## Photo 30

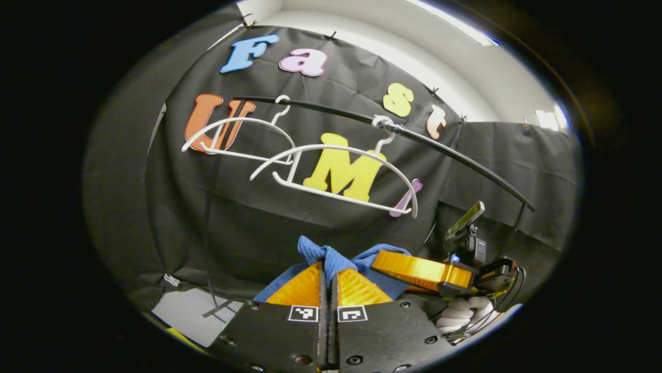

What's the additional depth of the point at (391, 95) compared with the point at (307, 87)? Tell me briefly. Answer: Close to 10.4 cm.
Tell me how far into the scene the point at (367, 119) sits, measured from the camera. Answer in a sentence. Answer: Its depth is about 27.6 cm.
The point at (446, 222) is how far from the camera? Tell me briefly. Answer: 83.5 cm, roughly.
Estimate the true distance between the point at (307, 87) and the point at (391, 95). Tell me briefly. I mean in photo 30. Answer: Around 44.0 cm.
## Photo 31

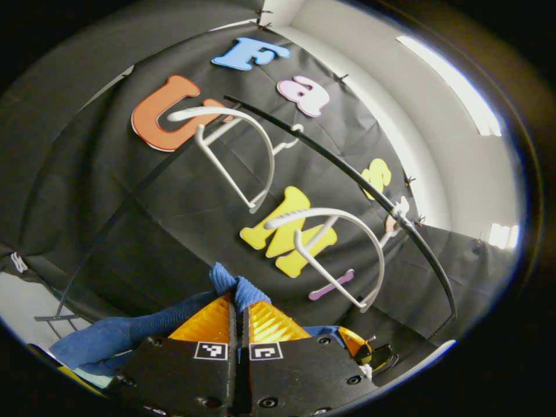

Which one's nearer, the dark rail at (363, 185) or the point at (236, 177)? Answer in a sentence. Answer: It's the dark rail at (363, 185).
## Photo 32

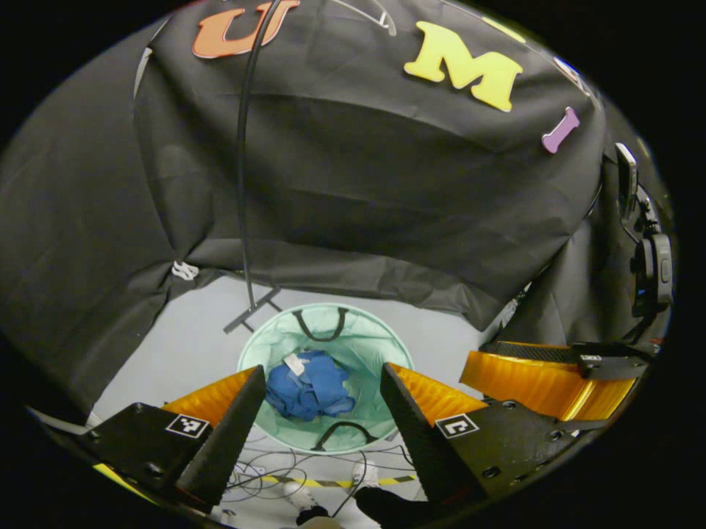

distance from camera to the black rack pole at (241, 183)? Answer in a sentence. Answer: That's 44.4 cm.
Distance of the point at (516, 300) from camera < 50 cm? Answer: no
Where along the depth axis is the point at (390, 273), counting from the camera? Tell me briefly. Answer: Somewhere near 92.9 cm.
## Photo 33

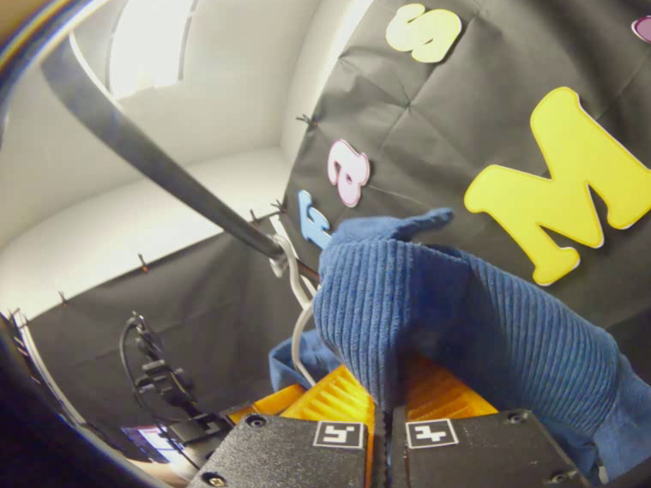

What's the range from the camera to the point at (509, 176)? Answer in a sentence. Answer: It's roughly 41.7 cm from the lens.
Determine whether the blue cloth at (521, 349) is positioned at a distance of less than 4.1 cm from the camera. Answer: no
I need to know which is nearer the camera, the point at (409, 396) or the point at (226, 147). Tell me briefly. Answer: The point at (409, 396).
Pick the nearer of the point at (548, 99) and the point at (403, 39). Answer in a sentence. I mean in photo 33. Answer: The point at (548, 99) sits closer.
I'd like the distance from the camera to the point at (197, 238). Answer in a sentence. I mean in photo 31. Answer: Its depth is about 53.5 cm.
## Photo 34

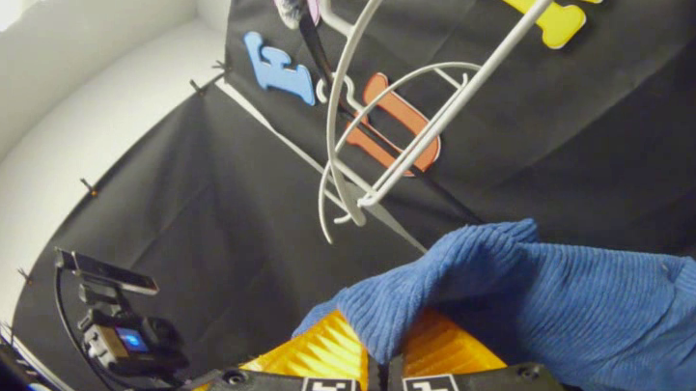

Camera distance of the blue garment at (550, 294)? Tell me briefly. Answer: 11.2 cm, roughly.
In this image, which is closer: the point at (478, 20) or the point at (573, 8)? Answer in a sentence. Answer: Pretty sure it's the point at (573, 8).
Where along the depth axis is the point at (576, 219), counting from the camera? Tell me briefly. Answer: Depth: 59.1 cm.
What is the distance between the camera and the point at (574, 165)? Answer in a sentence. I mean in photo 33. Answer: It's roughly 29.9 cm from the lens.
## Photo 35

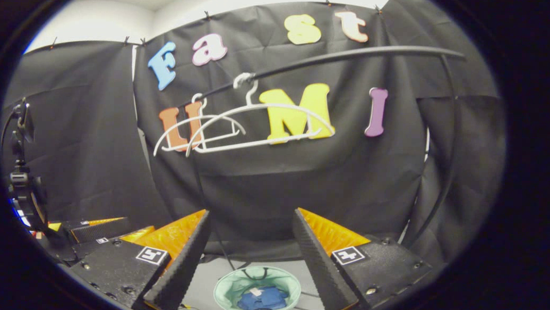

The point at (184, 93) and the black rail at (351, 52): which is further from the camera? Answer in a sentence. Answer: That would be the point at (184, 93).
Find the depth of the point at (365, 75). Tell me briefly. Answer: About 72.9 cm from the camera.
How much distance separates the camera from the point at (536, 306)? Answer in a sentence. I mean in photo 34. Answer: It's about 11.4 cm away.
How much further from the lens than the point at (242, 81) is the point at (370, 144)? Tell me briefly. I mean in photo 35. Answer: Looks like 48.2 cm.
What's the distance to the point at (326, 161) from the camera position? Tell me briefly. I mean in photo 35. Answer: Close to 85.3 cm.
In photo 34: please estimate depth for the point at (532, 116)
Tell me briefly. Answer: Roughly 52.7 cm.
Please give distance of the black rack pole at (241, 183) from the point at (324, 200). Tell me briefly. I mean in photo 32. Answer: Roughly 27.1 cm in a straight line.
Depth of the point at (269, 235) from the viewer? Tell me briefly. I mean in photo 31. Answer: Depth: 62.0 cm.
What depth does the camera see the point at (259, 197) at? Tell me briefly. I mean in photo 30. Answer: Estimated at 62.7 cm.
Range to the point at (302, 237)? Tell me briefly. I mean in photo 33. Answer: 115.7 cm or so.
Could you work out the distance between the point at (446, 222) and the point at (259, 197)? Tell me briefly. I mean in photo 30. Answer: About 105.8 cm apart.
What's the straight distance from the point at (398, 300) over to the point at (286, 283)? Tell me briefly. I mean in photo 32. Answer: Roughly 49.6 cm.
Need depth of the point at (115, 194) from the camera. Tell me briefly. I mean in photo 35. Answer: Approximately 73.4 cm.
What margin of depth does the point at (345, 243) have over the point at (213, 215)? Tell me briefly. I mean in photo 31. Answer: Looks like 21.3 cm.
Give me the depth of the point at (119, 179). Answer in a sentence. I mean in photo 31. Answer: Its depth is about 41.6 cm.
